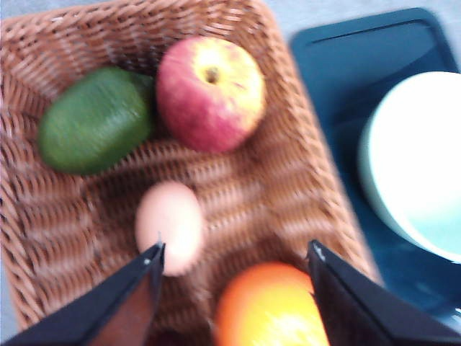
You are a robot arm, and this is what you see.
A speaker who always confuses left and right asks for 'the right one' of the egg near [168, 214] and the orange fruit near [266, 306] in this picture. Which do they actually want, the egg near [168, 214] or the orange fruit near [266, 306]?
Answer: the egg
When pixel columns are numbered from the right, which object has the smaller column index, the orange fruit near [266, 306] or the green fruit near [99, 119]?
Answer: the orange fruit
If the arm carries something sideways from the red-yellow apple to the green fruit near [99, 119], which direction does it move across the picture, left or right?
Answer: left
